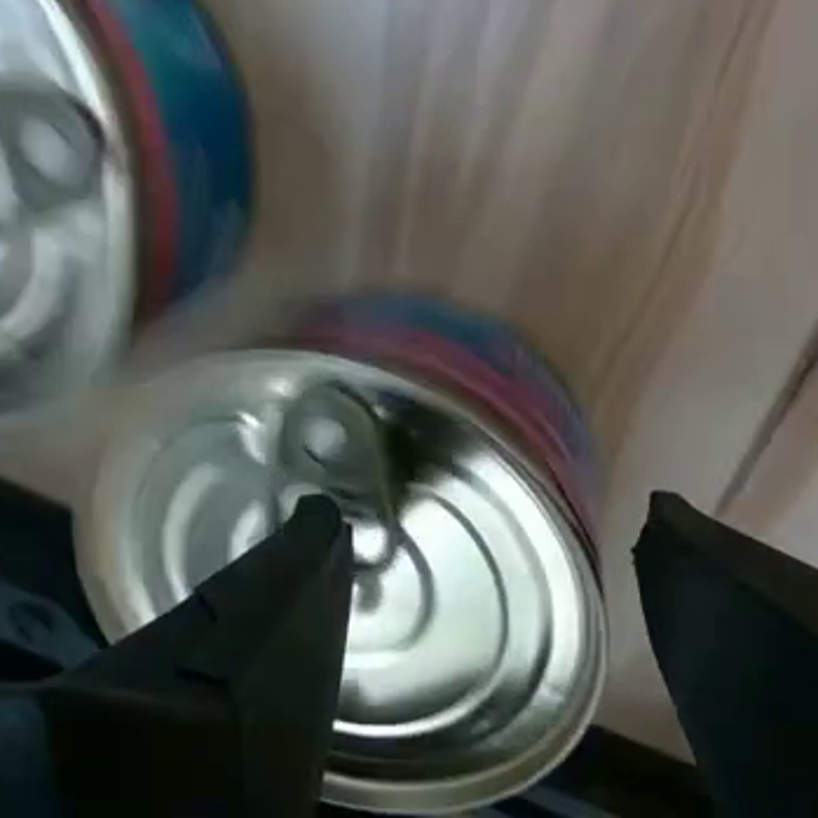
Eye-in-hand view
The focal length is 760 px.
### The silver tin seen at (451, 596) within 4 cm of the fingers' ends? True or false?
True

